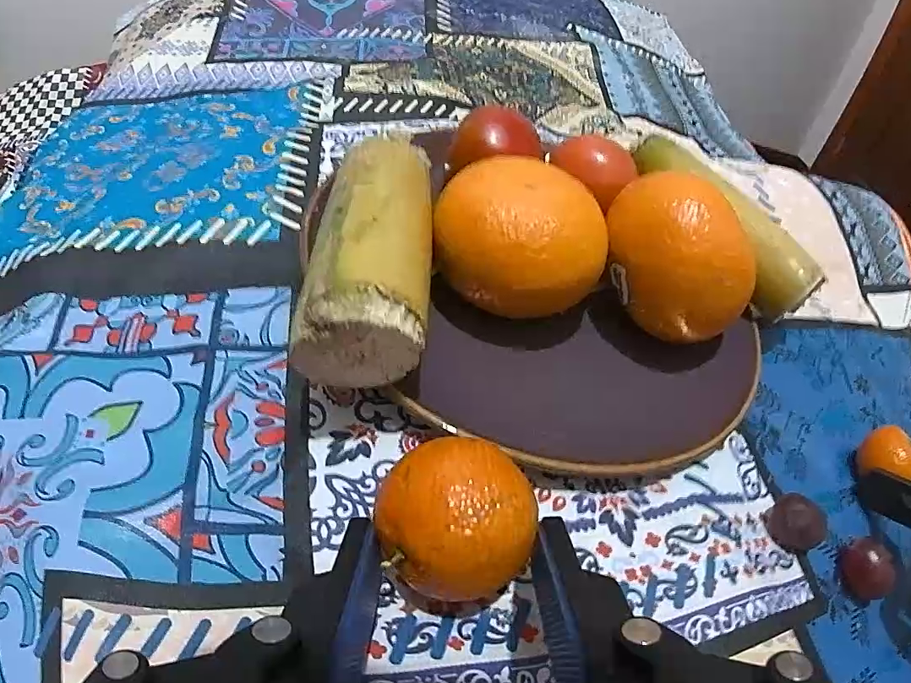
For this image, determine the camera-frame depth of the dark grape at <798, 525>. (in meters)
0.152 m
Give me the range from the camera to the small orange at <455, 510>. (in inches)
4.1 in
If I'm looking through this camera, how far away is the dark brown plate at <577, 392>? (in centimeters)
18.0 cm
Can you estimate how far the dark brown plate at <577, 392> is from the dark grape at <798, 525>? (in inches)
3.8 in
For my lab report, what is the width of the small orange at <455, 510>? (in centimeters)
3.5 cm
